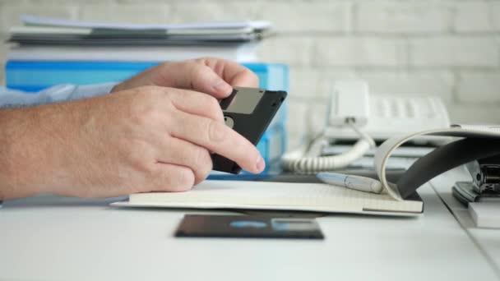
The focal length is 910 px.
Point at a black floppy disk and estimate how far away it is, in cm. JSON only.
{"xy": [247, 228], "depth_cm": 59.8}
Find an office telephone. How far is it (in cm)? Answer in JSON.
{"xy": [366, 124], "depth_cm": 96.9}
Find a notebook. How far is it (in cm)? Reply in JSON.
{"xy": [276, 200], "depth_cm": 64.7}
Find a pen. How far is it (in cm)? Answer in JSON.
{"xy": [351, 181], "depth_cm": 68.3}
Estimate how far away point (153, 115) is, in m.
0.66
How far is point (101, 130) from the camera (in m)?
0.66
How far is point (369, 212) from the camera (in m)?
0.64
